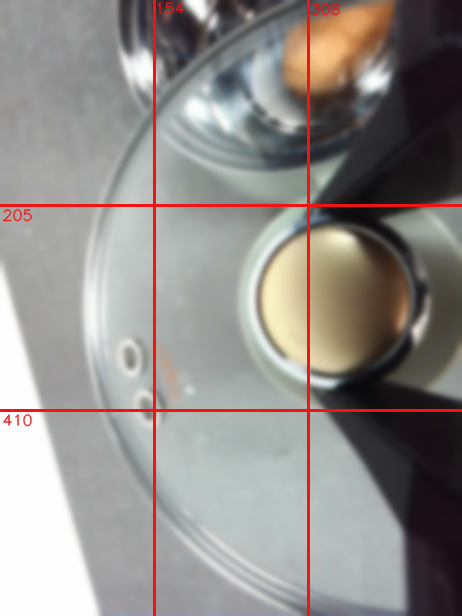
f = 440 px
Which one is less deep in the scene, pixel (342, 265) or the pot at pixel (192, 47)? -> Pixel (342, 265)
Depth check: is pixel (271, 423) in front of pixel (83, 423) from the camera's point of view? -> Yes
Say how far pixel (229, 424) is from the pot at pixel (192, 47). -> 34.1 cm
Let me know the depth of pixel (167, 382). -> 41.7 cm
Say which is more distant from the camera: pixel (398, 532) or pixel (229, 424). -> Pixel (229, 424)
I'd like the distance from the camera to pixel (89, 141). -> 47.3 cm
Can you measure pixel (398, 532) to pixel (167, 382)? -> 24.6 cm
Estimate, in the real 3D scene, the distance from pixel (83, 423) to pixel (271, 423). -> 24.2 cm
